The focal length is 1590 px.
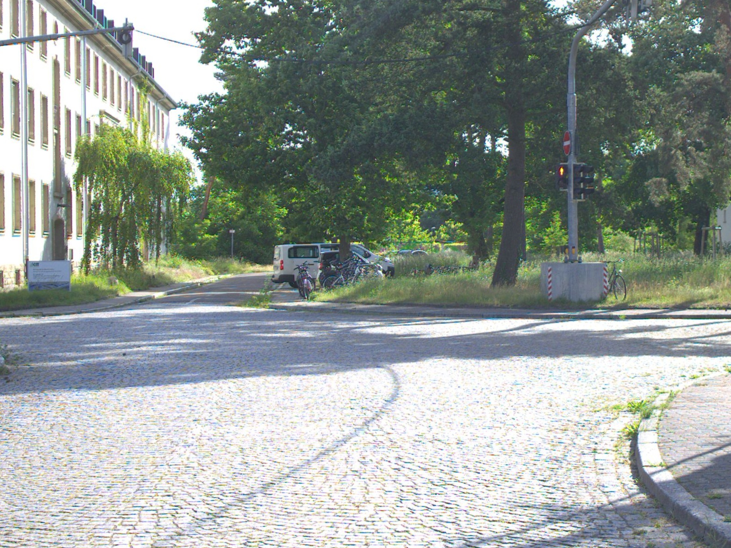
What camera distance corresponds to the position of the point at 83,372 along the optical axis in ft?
65.7

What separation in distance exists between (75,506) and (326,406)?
582 cm

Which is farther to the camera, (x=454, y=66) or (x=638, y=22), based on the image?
(x=454, y=66)

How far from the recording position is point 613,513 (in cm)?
945

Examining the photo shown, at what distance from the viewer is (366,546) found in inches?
325

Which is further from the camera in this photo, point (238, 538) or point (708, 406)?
point (708, 406)

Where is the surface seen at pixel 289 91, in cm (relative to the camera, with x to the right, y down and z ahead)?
(-264, -633, 5553)

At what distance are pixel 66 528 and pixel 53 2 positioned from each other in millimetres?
55604

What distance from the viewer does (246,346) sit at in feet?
79.7

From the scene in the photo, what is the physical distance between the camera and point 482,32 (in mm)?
47413

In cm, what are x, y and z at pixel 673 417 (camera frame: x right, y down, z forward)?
(265, 123, 1367)

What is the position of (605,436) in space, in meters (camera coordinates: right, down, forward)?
(2.03, 1.37, 13.46)

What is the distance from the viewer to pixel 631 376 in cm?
1910

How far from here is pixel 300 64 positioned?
55.9m

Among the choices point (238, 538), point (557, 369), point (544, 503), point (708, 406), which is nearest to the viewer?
point (238, 538)

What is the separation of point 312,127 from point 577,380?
37.9 metres

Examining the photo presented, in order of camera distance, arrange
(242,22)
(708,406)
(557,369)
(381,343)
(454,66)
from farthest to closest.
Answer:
1. (242,22)
2. (454,66)
3. (381,343)
4. (557,369)
5. (708,406)

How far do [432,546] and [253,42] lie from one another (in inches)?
2187

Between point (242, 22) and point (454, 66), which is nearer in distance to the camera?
point (454, 66)

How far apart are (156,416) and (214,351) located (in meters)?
8.79

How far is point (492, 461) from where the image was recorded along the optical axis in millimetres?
11640

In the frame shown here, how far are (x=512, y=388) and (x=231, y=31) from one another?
4151 cm

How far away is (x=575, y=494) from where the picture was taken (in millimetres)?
10235
